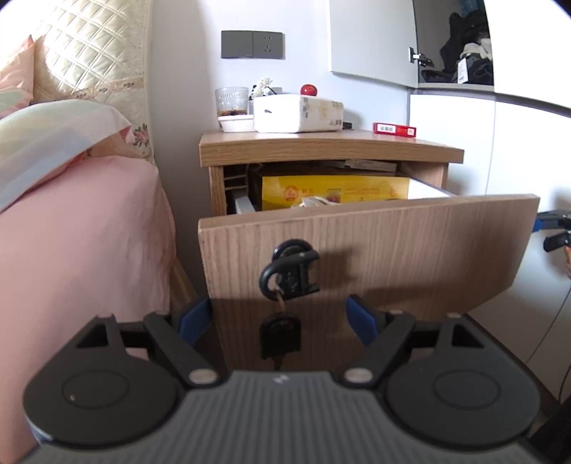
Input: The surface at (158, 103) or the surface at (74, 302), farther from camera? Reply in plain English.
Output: Of the surface at (158, 103) and the surface at (74, 302), the more remote from the camera is the surface at (158, 103).
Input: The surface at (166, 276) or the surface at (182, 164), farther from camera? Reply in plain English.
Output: Of the surface at (166, 276) and the surface at (182, 164), the more remote from the camera is the surface at (182, 164).
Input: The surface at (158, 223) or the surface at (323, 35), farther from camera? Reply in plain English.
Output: Of the surface at (158, 223) and the surface at (323, 35), the more remote from the camera is the surface at (323, 35).
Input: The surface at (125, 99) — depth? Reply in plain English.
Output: Seen from the camera, the surface at (125, 99) lies at a depth of 42.7 cm.
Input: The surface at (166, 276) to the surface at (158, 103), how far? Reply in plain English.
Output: The 3D distance between the surface at (166, 276) and the surface at (158, 103) comes to 47.9 cm.
